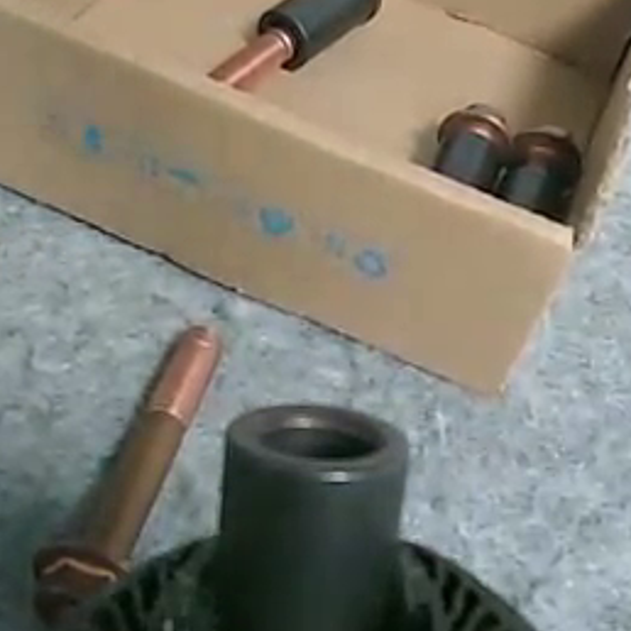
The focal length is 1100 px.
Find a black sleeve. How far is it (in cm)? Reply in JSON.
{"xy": [314, 505], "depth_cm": 11.3}
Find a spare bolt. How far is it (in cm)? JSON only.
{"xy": [128, 483], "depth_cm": 21.1}
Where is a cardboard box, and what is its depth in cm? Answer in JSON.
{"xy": [233, 189], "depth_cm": 23.7}
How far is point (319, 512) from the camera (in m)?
0.11
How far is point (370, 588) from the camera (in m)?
0.12
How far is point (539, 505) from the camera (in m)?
0.24
